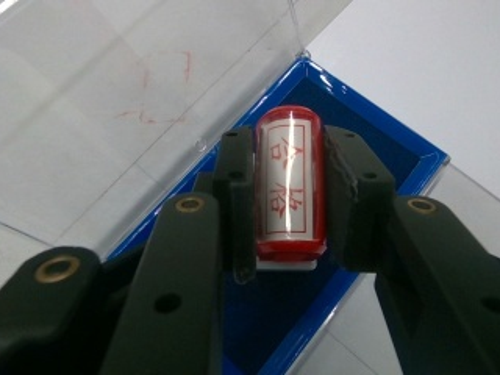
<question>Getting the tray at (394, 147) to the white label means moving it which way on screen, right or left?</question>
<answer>Left.</answer>
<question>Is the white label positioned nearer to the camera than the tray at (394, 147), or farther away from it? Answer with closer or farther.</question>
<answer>Closer.</answer>
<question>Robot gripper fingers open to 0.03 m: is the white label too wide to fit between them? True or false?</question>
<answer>False.</answer>
